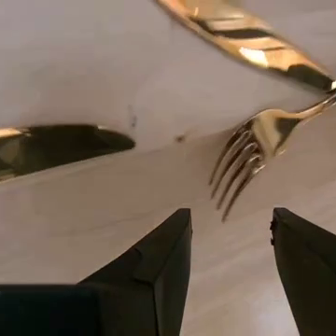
Q1. Could you estimate how far the fork seen at (259, 148) is from the camera, in centimeters? Just the number.
A1. 15.5

Q2. Could you estimate how far the knife blade seen at (11, 160) is from the camera, in centimeters? Just the number.
A2. 11.1

Q3. side-to-side offset of the fork seen at (259, 148) from fingertips
In centimeters, please. Just the number. Positive means right.
A3. +2.0

